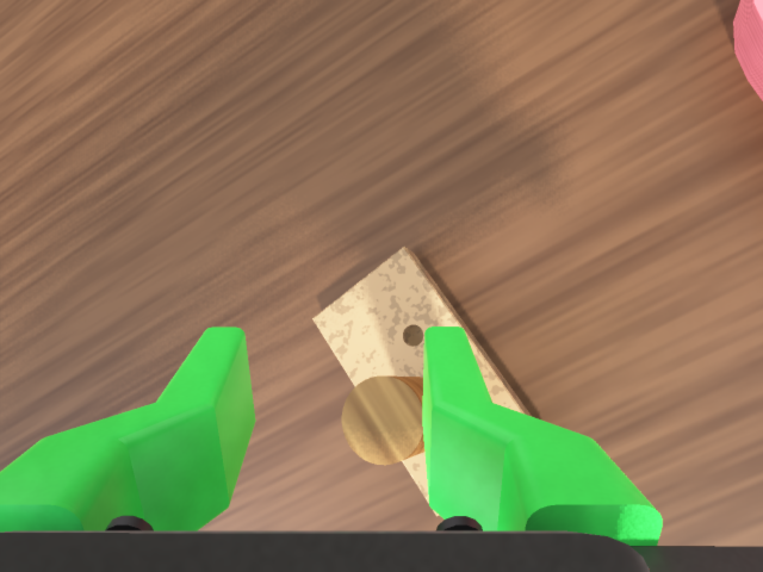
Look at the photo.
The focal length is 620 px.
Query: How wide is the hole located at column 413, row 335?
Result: 0.7 cm
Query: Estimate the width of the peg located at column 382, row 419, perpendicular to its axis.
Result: 1.9 cm
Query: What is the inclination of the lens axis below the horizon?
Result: 69°
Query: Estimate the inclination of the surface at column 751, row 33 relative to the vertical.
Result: 0°
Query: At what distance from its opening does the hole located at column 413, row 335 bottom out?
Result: 0.4 cm
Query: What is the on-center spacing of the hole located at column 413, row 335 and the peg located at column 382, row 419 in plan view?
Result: 2.4 cm
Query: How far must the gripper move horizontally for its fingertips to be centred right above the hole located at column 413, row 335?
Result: 1.5 cm
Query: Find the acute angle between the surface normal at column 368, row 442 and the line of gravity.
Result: 0°
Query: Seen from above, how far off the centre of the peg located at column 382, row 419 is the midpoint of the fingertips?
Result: 0.9 cm
